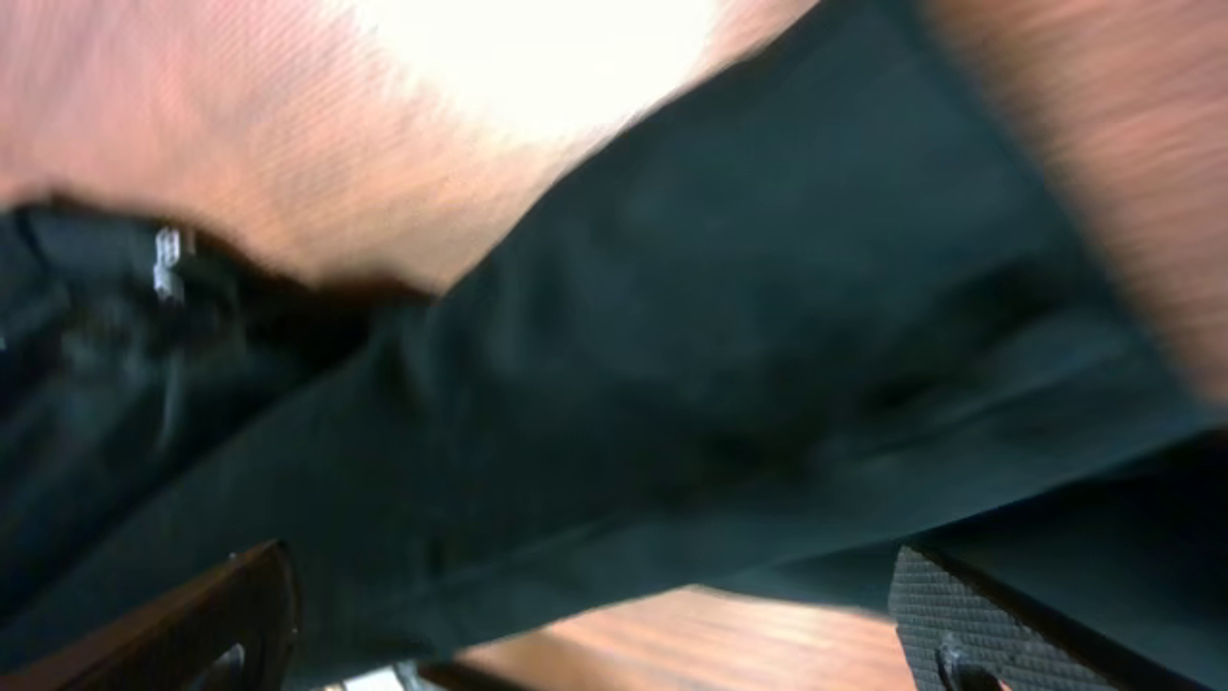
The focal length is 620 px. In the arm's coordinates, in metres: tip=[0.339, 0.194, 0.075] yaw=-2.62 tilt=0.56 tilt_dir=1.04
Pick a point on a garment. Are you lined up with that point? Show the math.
Garment: pixel (791, 348)
Where the gripper would land: (766, 307)
Offset right in the image ≈ 0.008 m
Offset up in the image ≈ -0.008 m
Image right, in the arm's axes = (cos(yaw), sin(yaw)) = (cos(-2.62), sin(-2.62)) = (-0.867, -0.498)
Image up, in the arm's axes = (-sin(yaw), cos(yaw)) = (0.498, -0.867)
Move = offset right * image right + offset up * image up = 0.008 * (-0.867, -0.498) + (-0.008) * (0.498, -0.867) = (-0.011, 0.003) m
New position = tip + move = (0.339, 0.194) + (-0.011, 0.003) = (0.328, 0.197) m
Length of the move = sqrt((-0.011)^2 + 0.003^2) = 0.011 m
Lined up (within 0.02 m)? 0.011 < 0.02, so yes
